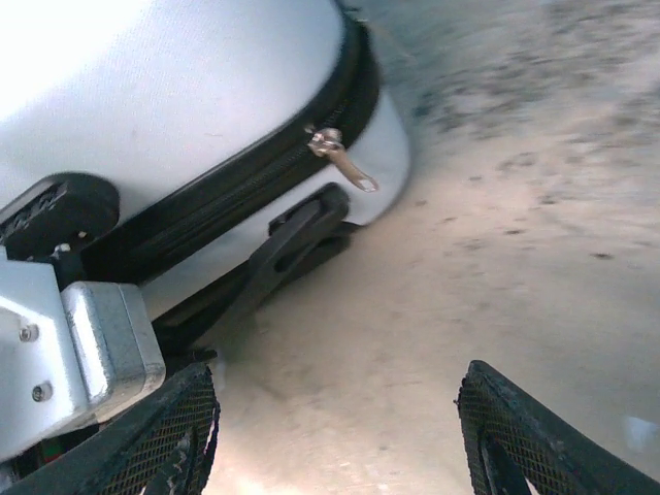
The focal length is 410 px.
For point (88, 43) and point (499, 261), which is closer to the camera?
point (88, 43)

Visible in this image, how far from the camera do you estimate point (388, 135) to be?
22.9 centimetres

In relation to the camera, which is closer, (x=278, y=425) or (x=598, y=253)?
(x=598, y=253)

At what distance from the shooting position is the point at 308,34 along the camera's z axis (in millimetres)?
175

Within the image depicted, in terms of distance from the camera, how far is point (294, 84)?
177mm

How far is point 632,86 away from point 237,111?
0.23 m

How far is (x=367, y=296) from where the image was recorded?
0.842 feet

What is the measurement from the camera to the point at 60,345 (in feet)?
0.40

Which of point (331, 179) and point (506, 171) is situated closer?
point (331, 179)

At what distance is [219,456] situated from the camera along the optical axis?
258 millimetres

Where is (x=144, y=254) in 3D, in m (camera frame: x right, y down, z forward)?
(-0.088, 0.004, 0.191)

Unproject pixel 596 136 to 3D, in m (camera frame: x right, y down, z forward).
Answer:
(0.152, -0.062, 0.229)

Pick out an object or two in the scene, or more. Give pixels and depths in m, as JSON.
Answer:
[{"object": "luggage", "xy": [176, 93], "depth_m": 0.157}, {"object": "black handle", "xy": [290, 248], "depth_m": 0.213}]

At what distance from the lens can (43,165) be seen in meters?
0.15

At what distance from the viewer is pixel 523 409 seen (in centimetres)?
6.7

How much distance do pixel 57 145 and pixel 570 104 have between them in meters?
0.27

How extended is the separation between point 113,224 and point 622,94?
0.28 meters

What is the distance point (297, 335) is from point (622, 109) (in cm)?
23.7
